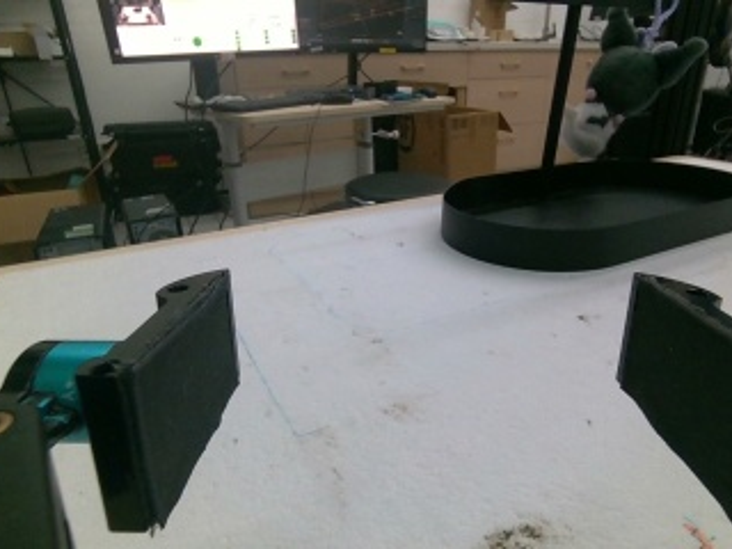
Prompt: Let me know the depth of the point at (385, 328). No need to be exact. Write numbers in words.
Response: twenty-eight centimetres

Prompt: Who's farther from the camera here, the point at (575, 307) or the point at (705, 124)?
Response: the point at (705, 124)

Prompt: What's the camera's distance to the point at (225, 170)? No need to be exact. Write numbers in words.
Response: one hundred eighty-eight centimetres

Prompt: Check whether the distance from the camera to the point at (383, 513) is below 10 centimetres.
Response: no

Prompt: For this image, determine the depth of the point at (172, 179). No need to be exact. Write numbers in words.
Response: two hundred eighteen centimetres

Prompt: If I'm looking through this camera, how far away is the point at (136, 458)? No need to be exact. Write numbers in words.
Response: seven centimetres

